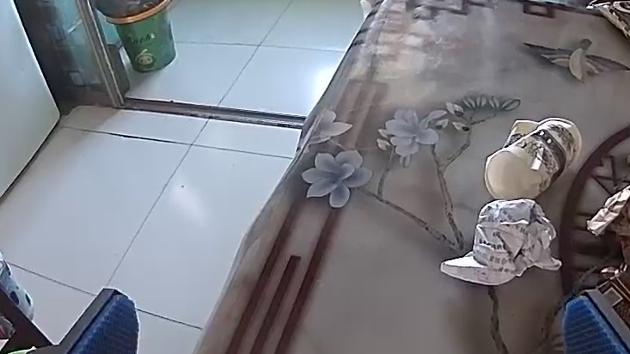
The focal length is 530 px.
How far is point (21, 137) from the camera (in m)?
1.554
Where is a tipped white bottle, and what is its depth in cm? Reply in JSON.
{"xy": [531, 155], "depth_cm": 40.9}
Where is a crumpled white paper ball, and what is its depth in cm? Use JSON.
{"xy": [501, 241], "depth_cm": 34.2}
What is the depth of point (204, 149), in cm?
161.1
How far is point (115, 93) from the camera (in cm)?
178.2
